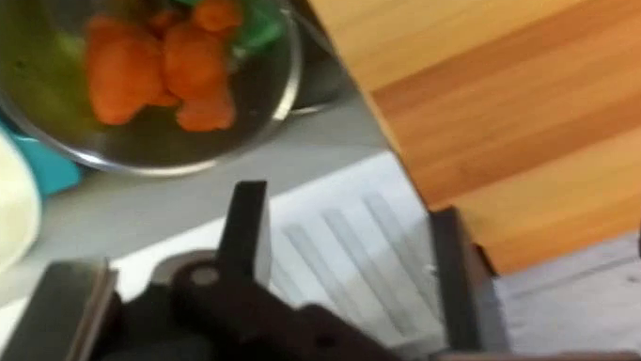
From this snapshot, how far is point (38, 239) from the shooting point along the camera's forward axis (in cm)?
35.2

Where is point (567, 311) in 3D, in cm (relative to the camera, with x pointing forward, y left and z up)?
(27.9, -9.9, -5.3)

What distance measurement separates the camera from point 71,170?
331 millimetres

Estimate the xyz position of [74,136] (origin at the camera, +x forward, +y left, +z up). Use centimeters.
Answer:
(32.0, 11.2, 2.0)

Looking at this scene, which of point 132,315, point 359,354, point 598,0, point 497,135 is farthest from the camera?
point 497,135

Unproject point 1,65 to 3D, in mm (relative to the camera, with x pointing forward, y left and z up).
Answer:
(295, 135, 49)

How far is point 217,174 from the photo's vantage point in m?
0.313

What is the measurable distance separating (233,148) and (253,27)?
5.5 centimetres

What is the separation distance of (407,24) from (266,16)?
0.079 metres

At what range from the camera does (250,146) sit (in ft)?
1.023

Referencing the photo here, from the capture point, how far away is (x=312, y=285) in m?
0.314

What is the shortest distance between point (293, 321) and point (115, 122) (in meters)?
0.245

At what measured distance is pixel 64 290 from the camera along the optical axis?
108mm

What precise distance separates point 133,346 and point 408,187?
177mm

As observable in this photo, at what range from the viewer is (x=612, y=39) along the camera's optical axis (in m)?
0.232

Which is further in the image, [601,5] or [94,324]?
[601,5]

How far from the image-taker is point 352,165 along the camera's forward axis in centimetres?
27.2

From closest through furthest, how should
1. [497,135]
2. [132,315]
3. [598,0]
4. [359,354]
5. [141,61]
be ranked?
[359,354] < [132,315] < [598,0] < [497,135] < [141,61]

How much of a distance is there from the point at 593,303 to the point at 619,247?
0.083ft

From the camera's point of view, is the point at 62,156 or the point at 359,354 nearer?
the point at 359,354

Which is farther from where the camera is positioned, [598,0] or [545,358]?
[598,0]

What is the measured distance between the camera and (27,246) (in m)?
0.345

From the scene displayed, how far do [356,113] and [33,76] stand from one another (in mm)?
147
